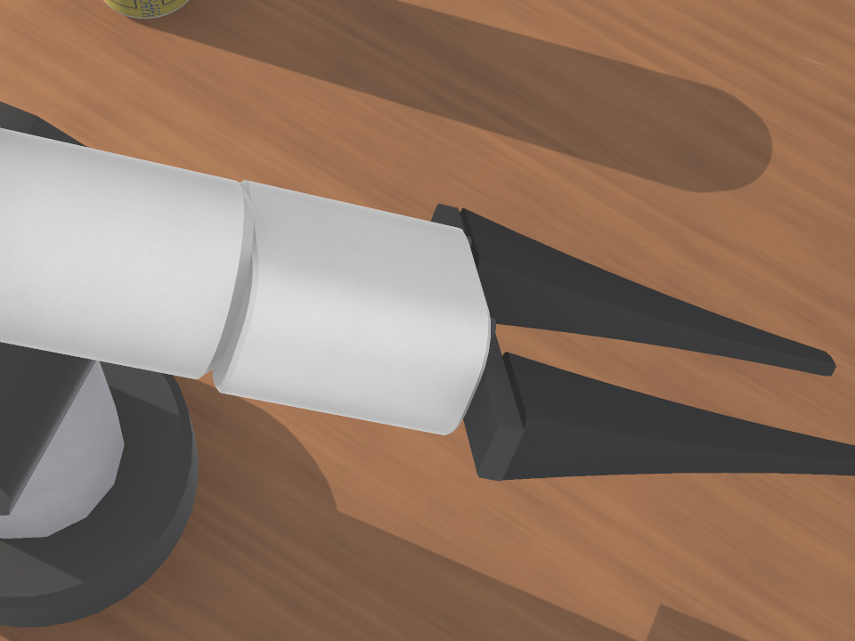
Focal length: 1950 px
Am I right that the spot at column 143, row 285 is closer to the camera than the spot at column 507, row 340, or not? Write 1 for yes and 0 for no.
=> 1
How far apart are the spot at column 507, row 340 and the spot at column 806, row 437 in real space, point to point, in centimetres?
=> 44.1 centimetres
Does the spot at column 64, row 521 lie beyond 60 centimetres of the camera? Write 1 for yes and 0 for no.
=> 1
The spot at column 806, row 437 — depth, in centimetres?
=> 45.5 centimetres
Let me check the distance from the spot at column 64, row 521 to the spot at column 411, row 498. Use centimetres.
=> 15.2 centimetres
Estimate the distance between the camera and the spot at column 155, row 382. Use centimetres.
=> 84.4 centimetres
